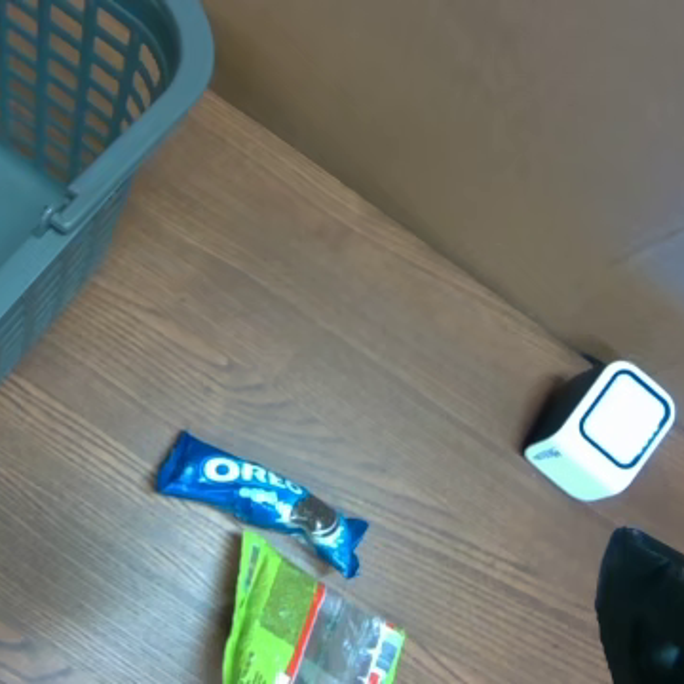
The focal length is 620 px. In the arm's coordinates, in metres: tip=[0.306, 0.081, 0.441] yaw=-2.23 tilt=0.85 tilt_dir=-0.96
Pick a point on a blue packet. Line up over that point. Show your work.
Blue packet: at (208, 475)
Spot straight below the gripper: (87, 563)
Error right in the image ≈ 0.089 m
Error up in the image ≈ 0.071 m
Image right, in the arm's axes = (cos(yaw), sin(yaw)) = (cos(-2.23), sin(-2.23)) = (-0.612, -0.790)
Image up, in the arm's axes = (-sin(yaw), cos(yaw)) = (0.790, -0.612)
Move = error right × image right + error up × image up = 0.089 × (-0.612, -0.790) + 0.071 × (0.790, -0.612) = (0.002, -0.114) m
New position = tip + move = (0.306, 0.081) + (0.002, -0.114) = (0.308, -0.033) m
Distance to move = √(0.002² + (-0.114)²) = 0.114 m
Already lined up (within 0.02 m)? 0.114 ≥ 0.02, so no
